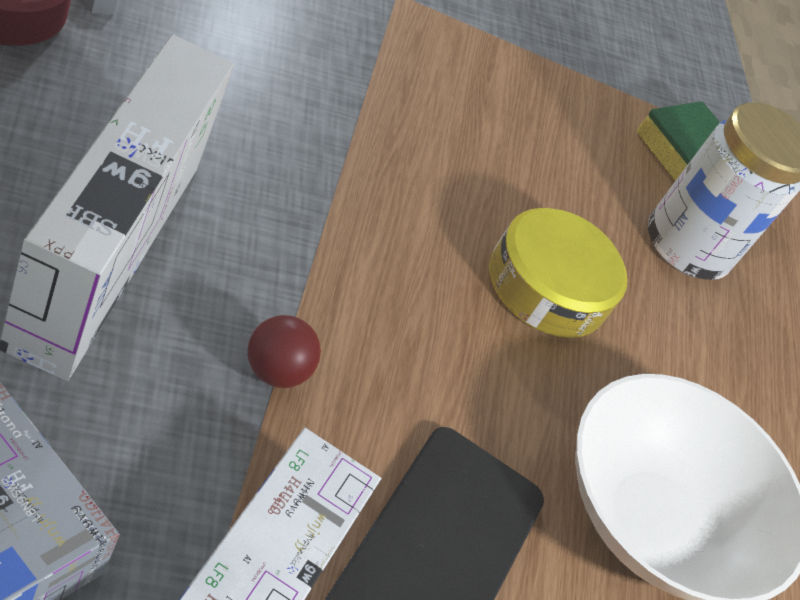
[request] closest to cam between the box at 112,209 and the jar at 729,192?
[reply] The box
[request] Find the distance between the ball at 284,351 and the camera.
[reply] 68.5 centimetres
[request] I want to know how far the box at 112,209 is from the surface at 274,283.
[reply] 15.0 centimetres
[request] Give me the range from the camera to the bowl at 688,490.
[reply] 77.2 centimetres
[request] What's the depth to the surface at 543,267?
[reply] 80.1 centimetres
